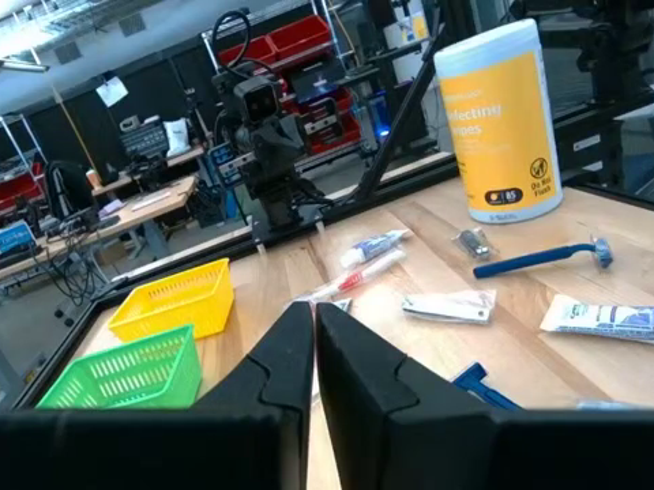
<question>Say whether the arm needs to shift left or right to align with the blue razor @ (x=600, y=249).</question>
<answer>right</answer>
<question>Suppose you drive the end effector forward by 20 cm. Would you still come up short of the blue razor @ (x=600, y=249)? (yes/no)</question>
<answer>yes</answer>
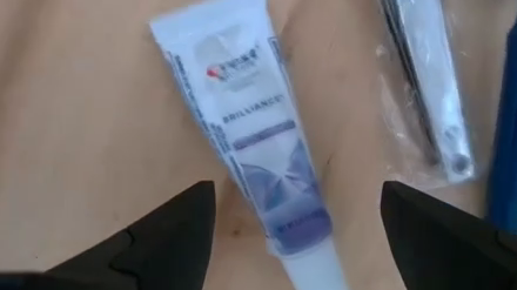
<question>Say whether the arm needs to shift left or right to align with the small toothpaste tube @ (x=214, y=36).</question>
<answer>left</answer>
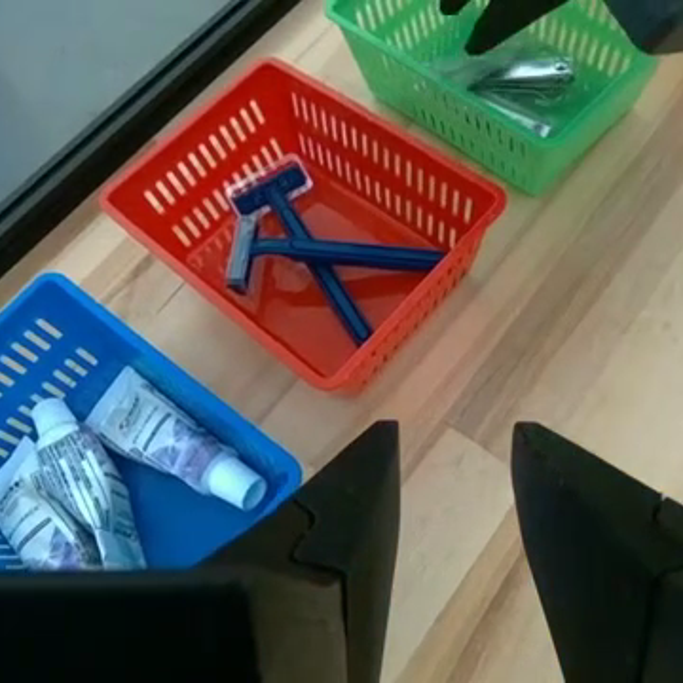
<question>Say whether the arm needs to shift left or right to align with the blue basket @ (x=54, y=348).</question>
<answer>left</answer>
